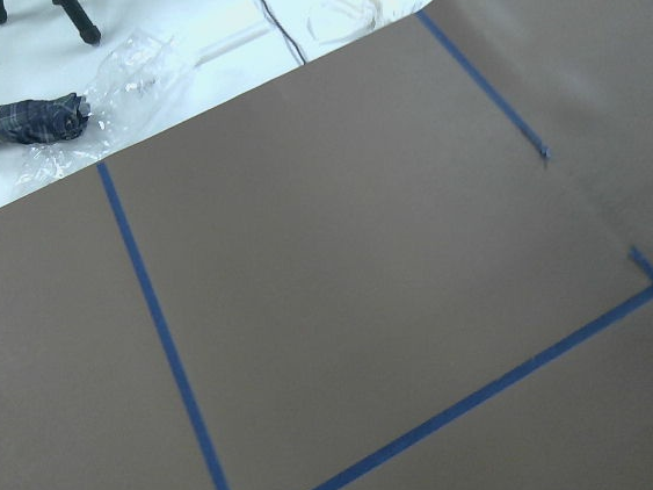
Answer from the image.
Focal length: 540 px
distance from camera to the spot at (480,127)?
about 60.2 cm
Compute the depth of the spot at (528,149) in camera coordinates.
about 58.6 cm
Is the spot at (367,257) or is the spot at (332,105) the farther one from the camera?
the spot at (332,105)
depth of the spot at (71,186)
about 56.9 cm
Does the gap between the lens and the spot at (440,358) exceed 89 cm?
no
Depth estimate for the spot at (623,264), please.
about 51.2 cm
